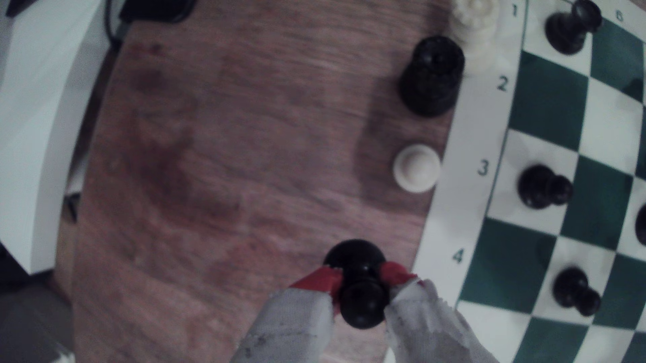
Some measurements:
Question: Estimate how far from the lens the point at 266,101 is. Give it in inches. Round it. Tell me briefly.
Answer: Along the camera's viewing axis, the point at 266,101 is 7 inches out.

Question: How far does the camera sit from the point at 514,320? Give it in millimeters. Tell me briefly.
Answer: Relative to the camera, the point at 514,320 sits at a depth of 162 millimeters.

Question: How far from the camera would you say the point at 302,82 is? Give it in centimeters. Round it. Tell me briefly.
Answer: In camera coordinates, the point at 302,82 has a depth of 17 centimeters.

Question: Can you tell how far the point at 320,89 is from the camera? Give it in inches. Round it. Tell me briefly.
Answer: From where the picture was taken, the point at 320,89 is about 7 inches away.

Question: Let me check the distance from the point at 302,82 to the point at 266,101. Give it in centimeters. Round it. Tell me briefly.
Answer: Measured in 3D, the distance from the point at 302,82 to the point at 266,101 is 2 centimeters.

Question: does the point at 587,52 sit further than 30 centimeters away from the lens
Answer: No

